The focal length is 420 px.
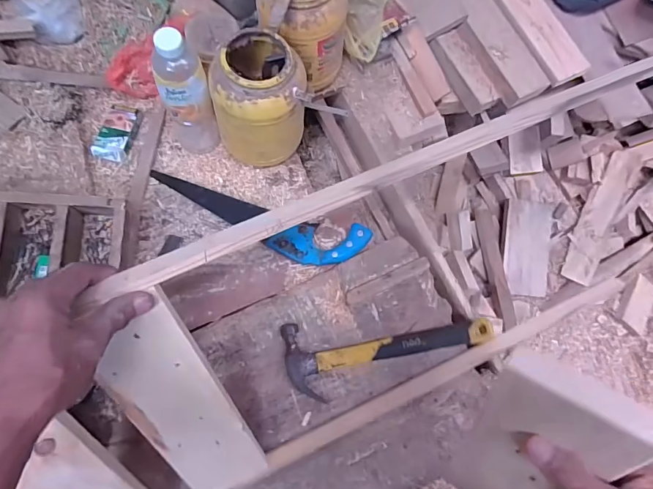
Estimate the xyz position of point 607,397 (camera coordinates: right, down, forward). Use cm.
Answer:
(17.8, 9.7, 26.9)

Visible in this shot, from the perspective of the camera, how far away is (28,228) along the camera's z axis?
0.682 metres

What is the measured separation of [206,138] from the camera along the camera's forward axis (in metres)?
0.783

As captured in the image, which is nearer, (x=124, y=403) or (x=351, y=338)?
(x=124, y=403)

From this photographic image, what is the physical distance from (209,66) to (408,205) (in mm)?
428

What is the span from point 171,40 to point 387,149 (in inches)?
18.02

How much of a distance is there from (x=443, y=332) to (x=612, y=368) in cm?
90.3

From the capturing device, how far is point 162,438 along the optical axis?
0.495m

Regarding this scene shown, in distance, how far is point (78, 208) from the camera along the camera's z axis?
2.211ft

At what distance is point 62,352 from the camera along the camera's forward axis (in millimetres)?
316

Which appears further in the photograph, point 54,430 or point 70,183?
point 70,183

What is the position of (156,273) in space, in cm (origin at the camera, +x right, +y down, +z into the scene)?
(-15.8, 2.7, 39.5)

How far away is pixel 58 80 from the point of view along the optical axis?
2.568 feet

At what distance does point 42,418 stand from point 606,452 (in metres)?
0.408

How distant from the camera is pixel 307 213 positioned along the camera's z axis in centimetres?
42.5

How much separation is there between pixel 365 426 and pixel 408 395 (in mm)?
82

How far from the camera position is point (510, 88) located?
2.937 feet

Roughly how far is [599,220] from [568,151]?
8.40 inches

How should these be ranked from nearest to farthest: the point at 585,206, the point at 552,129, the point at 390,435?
the point at 390,435, the point at 552,129, the point at 585,206

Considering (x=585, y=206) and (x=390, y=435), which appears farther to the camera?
(x=585, y=206)

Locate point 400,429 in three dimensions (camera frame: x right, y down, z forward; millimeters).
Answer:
(112, 283, 650)

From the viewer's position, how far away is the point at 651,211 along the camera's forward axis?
123.1 centimetres

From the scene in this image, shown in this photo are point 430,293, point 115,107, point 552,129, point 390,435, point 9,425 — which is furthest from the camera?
point 552,129
